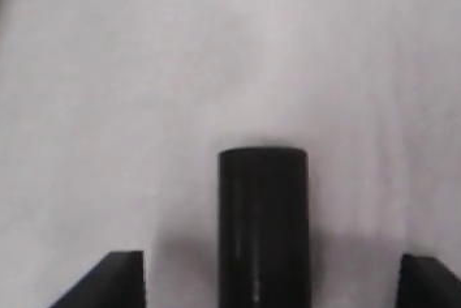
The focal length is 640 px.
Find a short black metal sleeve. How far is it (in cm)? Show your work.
Pixel: (265, 231)
Edge pixels: (219, 240), (309, 240)
Size in pixels = 309 - 219 = 90 px
Physical size: about 1.7 cm
Depth = focal length * physical size / size in pixels = 640 * 1.7 / 90 = 12.1 cm
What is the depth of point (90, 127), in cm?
13.5
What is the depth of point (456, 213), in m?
0.121
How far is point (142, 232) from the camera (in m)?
0.131
